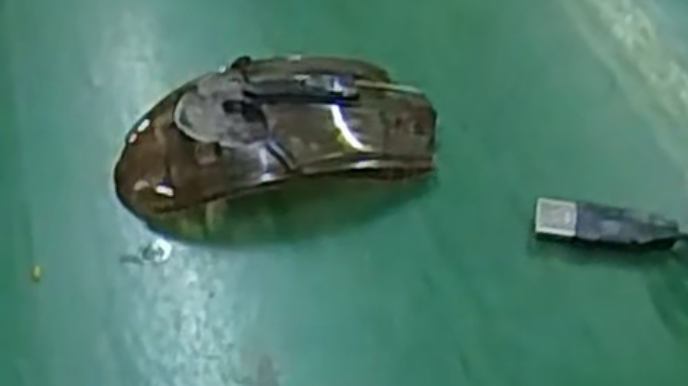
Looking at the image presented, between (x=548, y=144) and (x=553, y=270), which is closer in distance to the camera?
(x=553, y=270)

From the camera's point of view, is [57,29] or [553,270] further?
[57,29]

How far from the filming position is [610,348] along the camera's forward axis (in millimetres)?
318

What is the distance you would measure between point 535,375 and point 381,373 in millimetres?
45

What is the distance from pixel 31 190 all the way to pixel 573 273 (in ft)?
0.603

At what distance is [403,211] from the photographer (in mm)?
359

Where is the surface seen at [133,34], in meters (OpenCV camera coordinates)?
(-0.081, -0.061, 0.406)

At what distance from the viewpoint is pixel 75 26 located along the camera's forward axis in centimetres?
41.7

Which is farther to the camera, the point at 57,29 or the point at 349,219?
the point at 57,29

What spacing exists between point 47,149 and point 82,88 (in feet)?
0.099

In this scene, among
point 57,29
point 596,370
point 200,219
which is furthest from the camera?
point 57,29

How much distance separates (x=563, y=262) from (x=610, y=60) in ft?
0.344

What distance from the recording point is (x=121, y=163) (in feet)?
1.183

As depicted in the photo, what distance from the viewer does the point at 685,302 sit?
0.334m

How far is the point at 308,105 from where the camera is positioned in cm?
35.1

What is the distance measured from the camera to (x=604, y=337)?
1.052 ft

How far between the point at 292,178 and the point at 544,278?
8.8 cm

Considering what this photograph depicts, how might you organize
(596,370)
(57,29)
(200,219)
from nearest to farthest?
1. (596,370)
2. (200,219)
3. (57,29)

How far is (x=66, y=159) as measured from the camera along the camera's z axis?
0.367 meters

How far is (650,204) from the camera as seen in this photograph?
34.8 centimetres

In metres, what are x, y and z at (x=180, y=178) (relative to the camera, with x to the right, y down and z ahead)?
(-0.054, -0.005, 0.349)

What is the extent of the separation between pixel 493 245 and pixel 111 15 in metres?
0.183

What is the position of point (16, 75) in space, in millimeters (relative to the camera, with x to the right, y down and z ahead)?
(-123, -45, 400)
